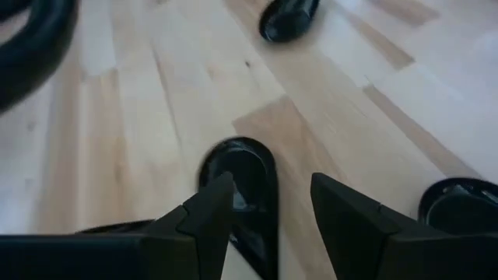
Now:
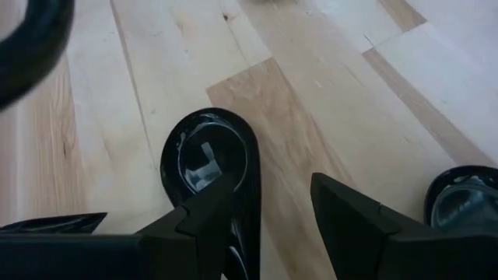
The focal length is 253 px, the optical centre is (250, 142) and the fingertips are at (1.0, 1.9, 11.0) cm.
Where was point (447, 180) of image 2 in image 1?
[437, 191]
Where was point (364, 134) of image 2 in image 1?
[366, 156]
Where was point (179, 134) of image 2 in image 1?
[210, 158]
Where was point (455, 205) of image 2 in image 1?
[445, 212]
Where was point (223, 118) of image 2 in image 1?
[247, 144]
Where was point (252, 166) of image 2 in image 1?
[272, 183]
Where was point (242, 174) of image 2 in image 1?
[263, 189]
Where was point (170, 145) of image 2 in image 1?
[204, 167]
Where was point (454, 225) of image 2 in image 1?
[445, 229]
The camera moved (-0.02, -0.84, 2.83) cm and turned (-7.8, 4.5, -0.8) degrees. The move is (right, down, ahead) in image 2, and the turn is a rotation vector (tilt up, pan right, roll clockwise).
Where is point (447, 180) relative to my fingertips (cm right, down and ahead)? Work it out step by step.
In image 1: (437, 191)
Lens distortion: small
With the camera's turn undone = (437, 191) rotated by (7.8, -4.5, 0.8) degrees = (405, 157)
Parallax in x = 405 - 447 = -42 px
Pixels from centre = 405 - 250 = 155 px
Depth = (focal length × move right - pixels from centre × move ahead) / parallax = (253 × (-0.02) - 155 × 2.83) / (-42) = (-5.06 - 438.65) / (-42) = -443.71 / (-42) = 10.6 cm
Right of the camera = (x - centre x) × depth / focal length = (447 - 250) × 10.6 / 253 = 8.3 cm
Down from the camera = (y - centre y) × depth / focal length = (180 - 142) × 10.6 / 253 = 1.6 cm
From the fingertips = (right, down, depth) - fingertips = (8.3, 1.6, 10.6) - (1.0, 1.9, 11.0) = (7.3, -0.3, -0.4) cm
Would closing now pinch that exact spot? no
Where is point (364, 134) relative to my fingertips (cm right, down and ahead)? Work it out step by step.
In image 1: (366, 156)
Lens distortion: small
With the camera's turn undone = (366, 156) rotated by (7.8, -4.5, 0.8) degrees = (343, 123)
Parallax in x = 343 - 364 = -21 px
Pixels from centre = 343 - 250 = 93 px
Depth = (focal length × move right - pixels from centre × move ahead) / parallax = (253 × (-0.02) - 93 × 2.83) / (-21) = (-5.06 - 263.19) / (-21) = -268.25 / (-21) = 12.8 cm
Right of the camera = (x - centre x) × depth / focal length = (364 - 250) × 12.8 / 253 = 5.8 cm
Down from the camera = (y - centre y) × depth / focal length = (134 - 142) × 12.8 / 253 = -0.4 cm
From the fingertips = (right, down, depth) - fingertips = (5.8, -0.4, 12.8) - (1.0, 1.9, 11.0) = (4.8, -2.3, 1.8) cm
Would closing now pinch that exact spot? no
